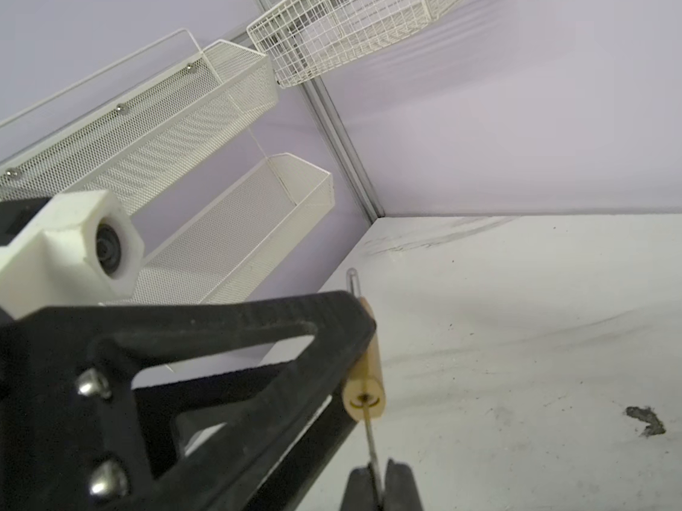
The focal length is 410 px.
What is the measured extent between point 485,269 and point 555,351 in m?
0.17

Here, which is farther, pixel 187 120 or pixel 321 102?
pixel 321 102

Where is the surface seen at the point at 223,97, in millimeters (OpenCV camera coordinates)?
(-139, -178, 505)

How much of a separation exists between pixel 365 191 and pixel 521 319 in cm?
46.2

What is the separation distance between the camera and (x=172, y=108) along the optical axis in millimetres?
594

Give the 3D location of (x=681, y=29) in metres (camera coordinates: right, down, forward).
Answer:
(0.344, -0.214, 0.381)

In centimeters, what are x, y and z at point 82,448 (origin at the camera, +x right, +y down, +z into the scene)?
(-4.7, 3.3, 7.9)

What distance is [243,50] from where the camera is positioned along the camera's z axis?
1.795ft

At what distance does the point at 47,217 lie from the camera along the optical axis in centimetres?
14.5

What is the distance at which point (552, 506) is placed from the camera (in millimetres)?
319

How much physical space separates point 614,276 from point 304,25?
55.1 centimetres

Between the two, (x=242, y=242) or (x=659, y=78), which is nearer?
(x=659, y=78)

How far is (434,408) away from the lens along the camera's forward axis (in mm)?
444

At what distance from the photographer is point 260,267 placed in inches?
22.11

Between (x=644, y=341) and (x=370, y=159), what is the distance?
558 mm

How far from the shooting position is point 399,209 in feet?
2.76

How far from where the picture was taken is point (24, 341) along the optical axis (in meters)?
0.09

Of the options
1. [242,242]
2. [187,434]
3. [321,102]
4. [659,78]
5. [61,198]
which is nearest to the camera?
[187,434]

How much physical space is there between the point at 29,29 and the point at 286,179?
1.150ft

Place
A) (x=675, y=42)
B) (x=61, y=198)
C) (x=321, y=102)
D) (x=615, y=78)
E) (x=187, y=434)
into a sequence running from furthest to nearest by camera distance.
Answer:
(x=321, y=102)
(x=615, y=78)
(x=675, y=42)
(x=61, y=198)
(x=187, y=434)

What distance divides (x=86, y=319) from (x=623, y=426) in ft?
1.32

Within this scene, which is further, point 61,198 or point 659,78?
point 659,78

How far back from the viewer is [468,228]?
0.66m
